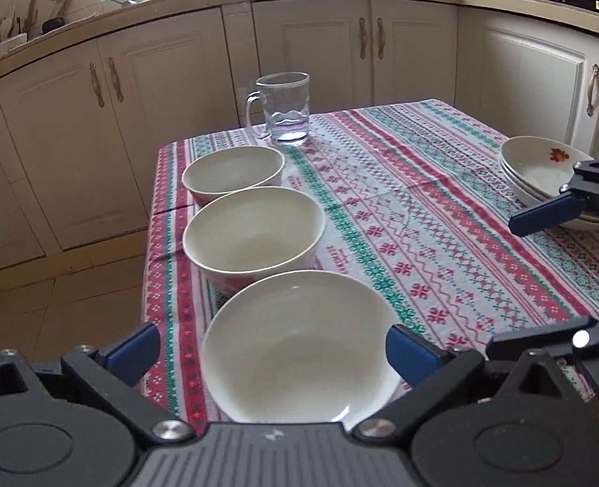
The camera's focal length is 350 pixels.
Measured from the camera, pixel [552, 222] is nineteen centimetres away.
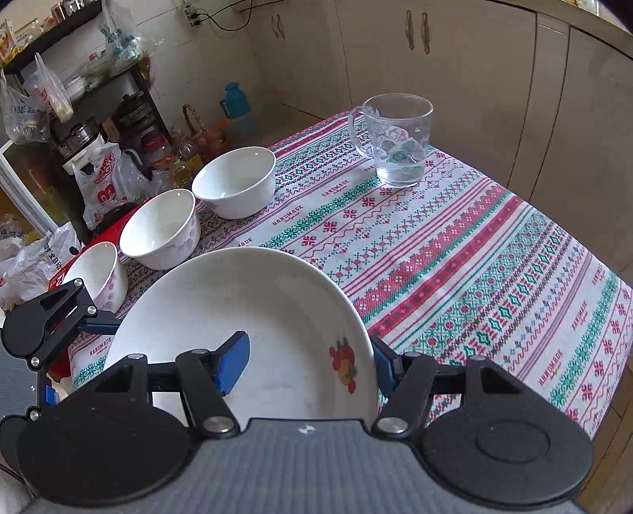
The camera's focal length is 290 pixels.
Measured from the camera, pixel [336, 39] is ninety-one centimetres away.
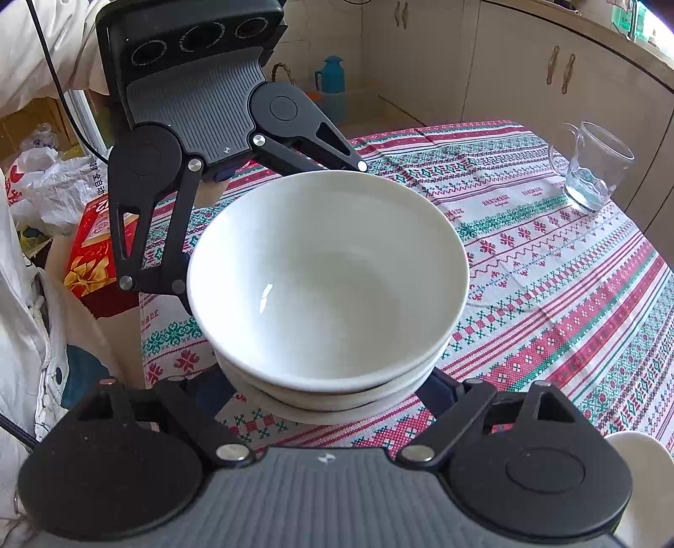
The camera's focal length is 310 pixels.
Measured from the camera, pixel [549, 200] is twenty-nine centimetres away.
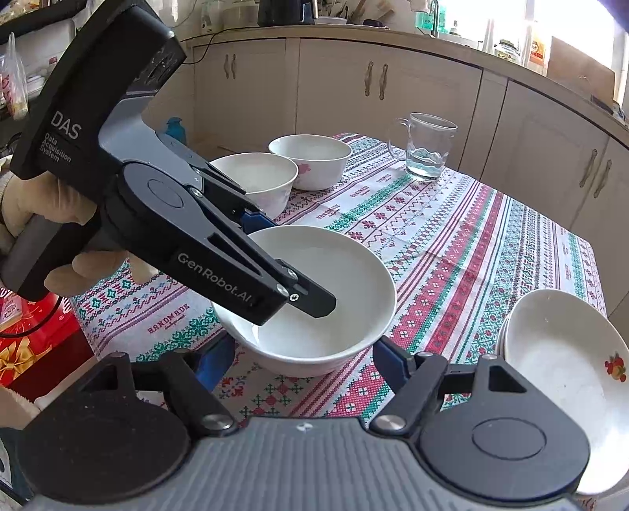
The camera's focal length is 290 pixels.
Measured from the camera, pixel [541, 173] is sixty-eight centimetres away.
